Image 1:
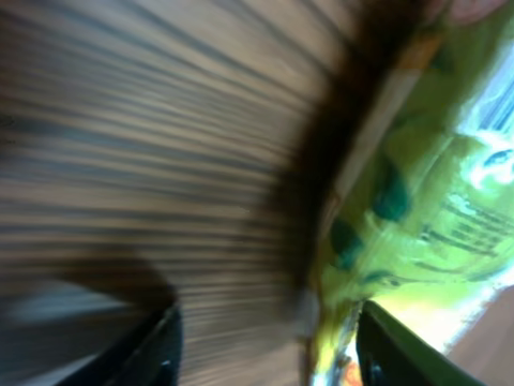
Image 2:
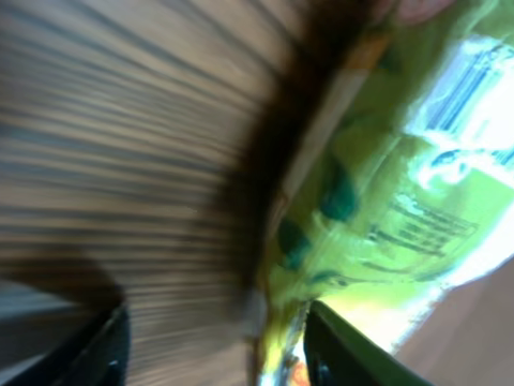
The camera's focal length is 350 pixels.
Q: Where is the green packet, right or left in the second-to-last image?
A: right
